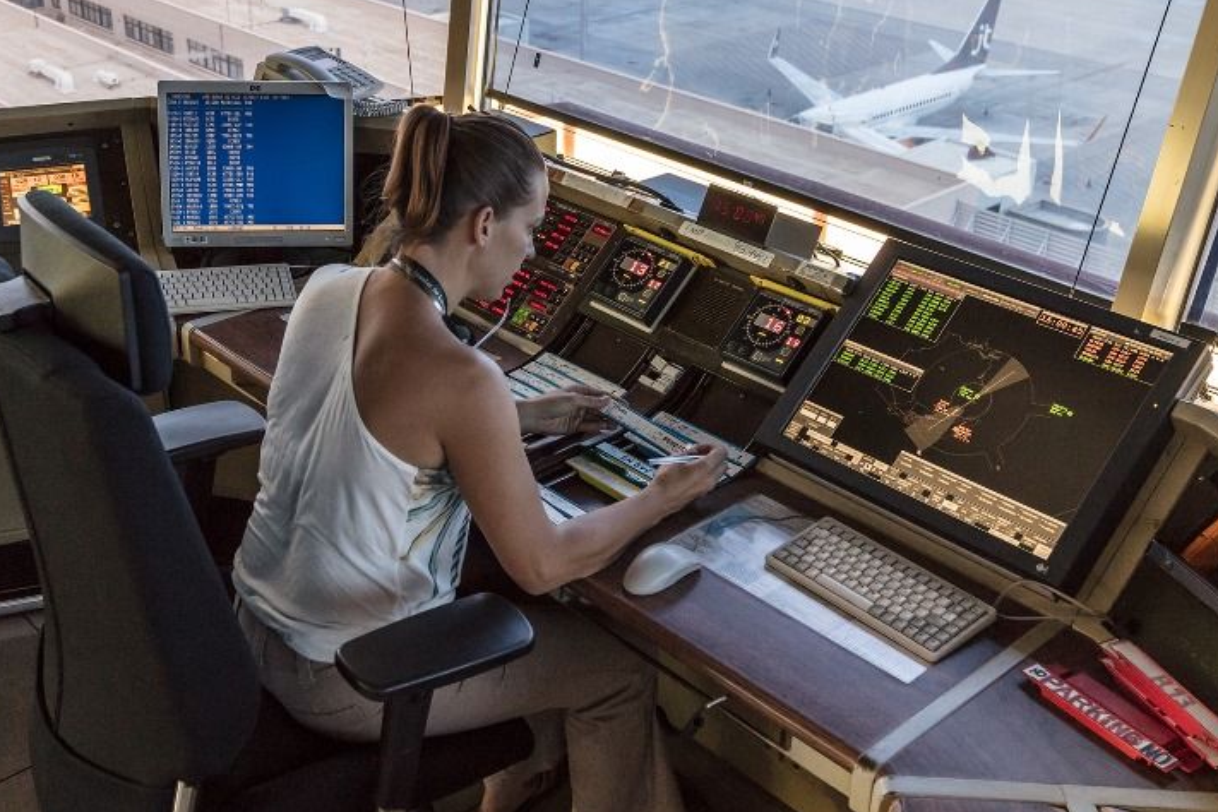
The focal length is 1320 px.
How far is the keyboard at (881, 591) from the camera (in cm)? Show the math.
Edge pixels: (790, 539), (970, 641)
Actual span: about 29.3 cm
Span in the image = sqrt((970 - 790)^2 + (641 - 539)^2) = 207 px
Depth = focal length * actual span / span in the image = 1320 * 29.3 / 207 = 186.8 cm
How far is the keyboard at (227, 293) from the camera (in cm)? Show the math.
Edge pixels: (163, 294), (297, 284)
Actual span: about 28.7 cm
Span in the image = sqrt((297 - 163)^2 + (294 - 284)^2) = 134 px
Depth = focal length * actual span / span in the image = 1320 * 28.7 / 134 = 282.7 cm
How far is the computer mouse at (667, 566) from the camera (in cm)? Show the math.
Edge pixels: (625, 592), (690, 548)
Actual span: about 11.0 cm
Span in the image = sqrt((690 - 625)^2 + (592 - 548)^2) = 78 px
Depth = focal length * actual span / span in the image = 1320 * 11.0 / 78 = 186.2 cm
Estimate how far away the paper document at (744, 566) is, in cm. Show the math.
Edge pixels: (682, 530), (927, 670)
Actual span: about 41.3 cm
Span in the image = sqrt((927 - 682)^2 + (670 - 530)^2) = 282 px
Depth = focal length * actual span / span in the image = 1320 * 41.3 / 282 = 193.3 cm
